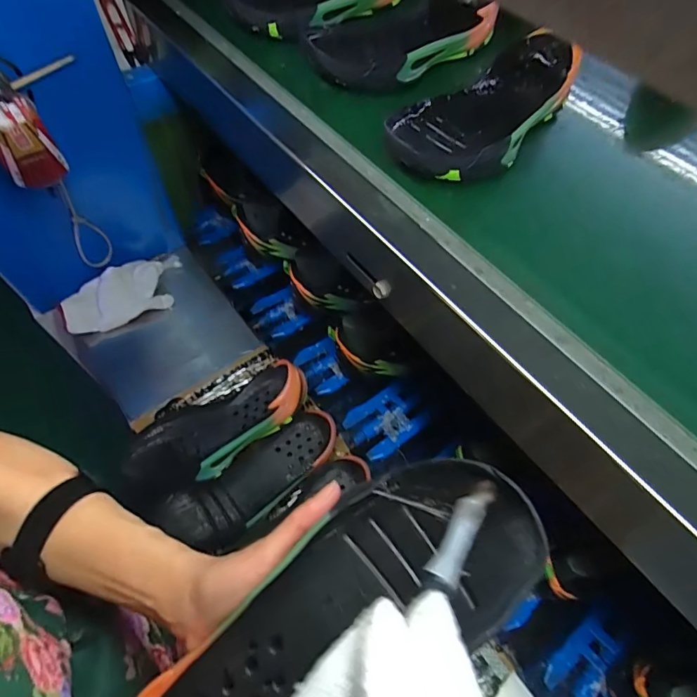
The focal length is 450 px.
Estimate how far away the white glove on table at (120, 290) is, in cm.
77.8
